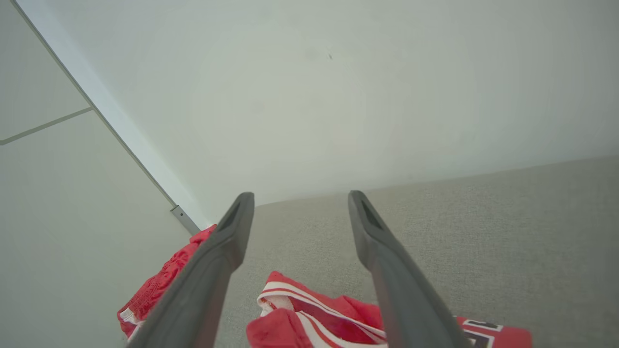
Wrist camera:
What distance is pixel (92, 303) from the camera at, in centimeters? 81.5
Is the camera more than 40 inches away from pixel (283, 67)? No.
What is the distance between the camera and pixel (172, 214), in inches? 42.9
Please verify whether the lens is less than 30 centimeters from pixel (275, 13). No.
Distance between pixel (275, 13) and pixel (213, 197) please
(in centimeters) 73.2
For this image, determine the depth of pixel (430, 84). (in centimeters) 43.5
